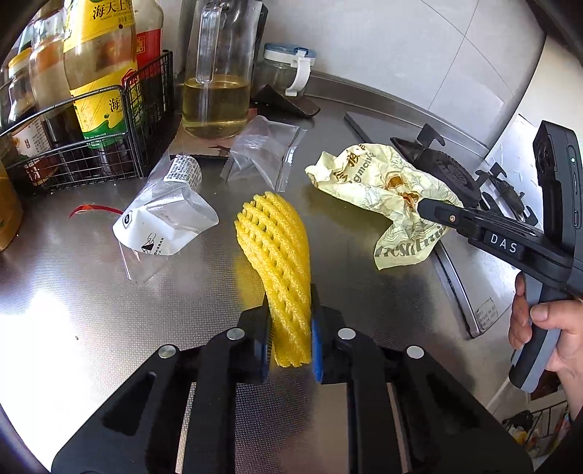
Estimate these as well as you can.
farthest of point (418, 274) and point (282, 229):
point (418, 274)
point (323, 62) observed depth (inches):
13.9
point (148, 284) depth value (inches):
4.9
distant one of point (227, 162), point (150, 317):
point (227, 162)
point (267, 417) distance from lens (inches):
3.7
